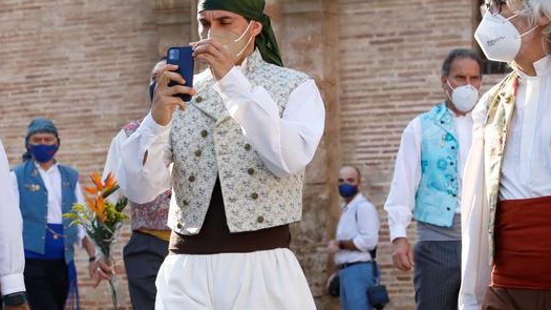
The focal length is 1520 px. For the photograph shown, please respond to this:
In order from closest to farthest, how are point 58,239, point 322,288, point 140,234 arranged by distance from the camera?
point 140,234
point 58,239
point 322,288

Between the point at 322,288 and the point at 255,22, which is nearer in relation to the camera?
the point at 255,22

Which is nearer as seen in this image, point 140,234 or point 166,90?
point 166,90

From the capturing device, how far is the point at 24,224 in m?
10.3

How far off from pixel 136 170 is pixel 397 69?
8639 millimetres

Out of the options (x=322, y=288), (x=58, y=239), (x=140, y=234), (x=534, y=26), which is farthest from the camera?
(x=322, y=288)

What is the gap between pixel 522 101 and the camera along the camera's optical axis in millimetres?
4796

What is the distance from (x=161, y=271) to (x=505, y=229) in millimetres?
1120

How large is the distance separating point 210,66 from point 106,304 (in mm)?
9465

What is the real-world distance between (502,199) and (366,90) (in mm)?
8869

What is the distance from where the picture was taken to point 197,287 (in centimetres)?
480

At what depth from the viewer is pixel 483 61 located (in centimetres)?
1374

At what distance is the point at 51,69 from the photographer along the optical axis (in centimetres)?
1448

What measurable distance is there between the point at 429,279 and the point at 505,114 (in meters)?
3.65

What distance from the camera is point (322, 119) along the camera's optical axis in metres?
5.10

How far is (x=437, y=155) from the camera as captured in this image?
27.7ft

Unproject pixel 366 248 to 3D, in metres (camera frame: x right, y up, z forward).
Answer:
(0.77, -0.79, 12.80)

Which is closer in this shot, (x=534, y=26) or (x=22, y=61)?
(x=534, y=26)

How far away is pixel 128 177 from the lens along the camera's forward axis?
5.08 m

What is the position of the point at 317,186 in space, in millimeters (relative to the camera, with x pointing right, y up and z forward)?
(368, -276, 13327)

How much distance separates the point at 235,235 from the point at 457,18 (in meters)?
8.85

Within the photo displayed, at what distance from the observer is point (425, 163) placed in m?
8.45

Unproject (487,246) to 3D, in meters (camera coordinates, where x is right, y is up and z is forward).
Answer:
(0.66, -0.29, 4.77)
